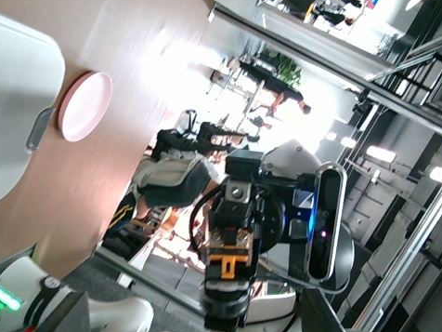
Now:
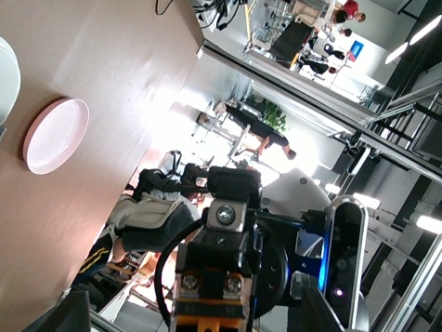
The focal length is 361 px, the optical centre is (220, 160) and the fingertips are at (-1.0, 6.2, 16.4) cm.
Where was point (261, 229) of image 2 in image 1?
[264, 192]
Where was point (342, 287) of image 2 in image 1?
[325, 231]
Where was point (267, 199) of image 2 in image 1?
[271, 164]
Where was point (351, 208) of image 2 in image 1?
[333, 173]
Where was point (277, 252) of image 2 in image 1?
[276, 207]
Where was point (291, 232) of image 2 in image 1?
[287, 192]
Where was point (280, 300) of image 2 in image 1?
[280, 240]
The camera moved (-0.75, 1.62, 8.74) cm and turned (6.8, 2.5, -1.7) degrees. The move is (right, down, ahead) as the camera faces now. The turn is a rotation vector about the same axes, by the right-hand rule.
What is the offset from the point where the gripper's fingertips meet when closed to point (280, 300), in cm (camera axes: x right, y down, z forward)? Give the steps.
Match in image 1: (280, 240)
Lens distortion: small, but there's too little parallax to triangulate reliably
Depth ≈ 28.2 cm
Right of the camera = (x − centre x) × depth / focal length = (280 − 220) × 28.2 / 361 = 4.7 cm
Down from the camera = (y − centre y) × depth / focal length = (300 − 160) × 28.2 / 361 = 10.9 cm
Offset = (right, down, depth) − fingertips = (4.7, 10.9, 28.2) − (-1.0, 6.2, 16.4) = (5.7, 4.7, 11.8) cm
Would the fingertips close on that exact spot? no
